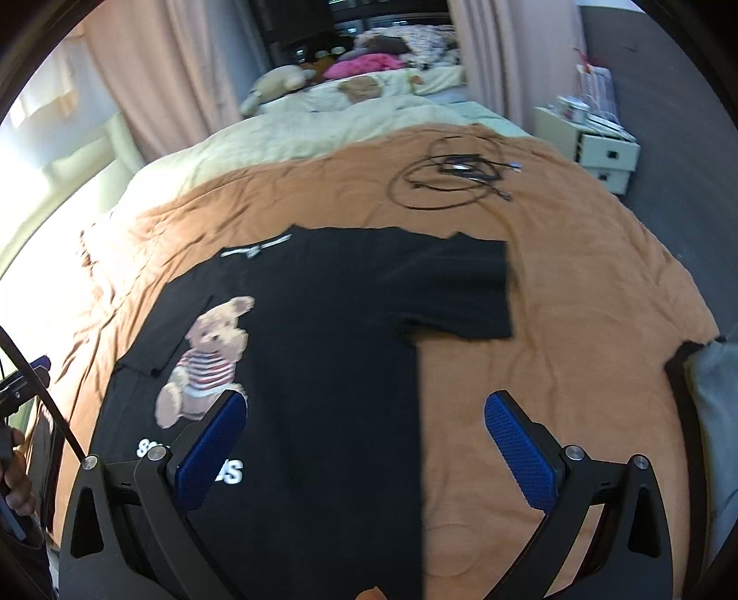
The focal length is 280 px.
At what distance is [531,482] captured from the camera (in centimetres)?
6.8

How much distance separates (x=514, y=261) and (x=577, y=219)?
188mm

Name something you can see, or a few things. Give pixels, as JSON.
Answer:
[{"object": "grey cloth", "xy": [715, 402]}]

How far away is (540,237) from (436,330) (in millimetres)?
238

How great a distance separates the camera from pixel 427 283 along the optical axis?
1.177 feet

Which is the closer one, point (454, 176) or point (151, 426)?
point (151, 426)

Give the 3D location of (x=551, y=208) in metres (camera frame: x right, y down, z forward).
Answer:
(0.330, -0.176, 0.424)

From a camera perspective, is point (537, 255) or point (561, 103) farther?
point (561, 103)

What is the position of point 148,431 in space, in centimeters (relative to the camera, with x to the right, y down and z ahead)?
(-31.1, 17.6, 29.7)

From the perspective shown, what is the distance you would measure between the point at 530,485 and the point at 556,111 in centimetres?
156.1

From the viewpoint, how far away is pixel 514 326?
12.18 inches

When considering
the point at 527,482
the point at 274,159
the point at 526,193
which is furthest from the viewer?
the point at 274,159

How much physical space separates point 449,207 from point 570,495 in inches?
19.17

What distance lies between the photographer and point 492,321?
315mm

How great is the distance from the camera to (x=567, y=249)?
36.0cm

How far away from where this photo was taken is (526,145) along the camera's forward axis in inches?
23.85

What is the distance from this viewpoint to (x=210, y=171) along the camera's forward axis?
29.34 inches

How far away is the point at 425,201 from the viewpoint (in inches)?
19.53
